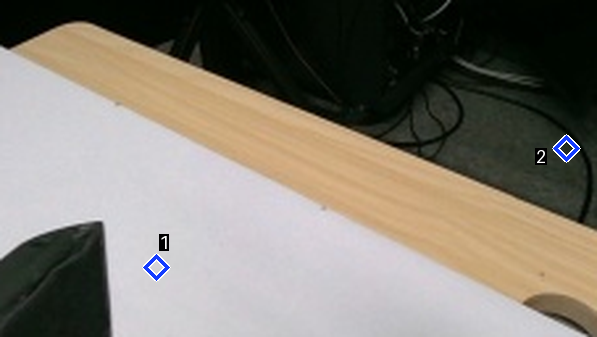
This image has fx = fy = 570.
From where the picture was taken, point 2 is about 4.9 ft away.
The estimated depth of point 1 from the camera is 1.1 ft.
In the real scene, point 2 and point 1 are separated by 4.7 ft, point to point.
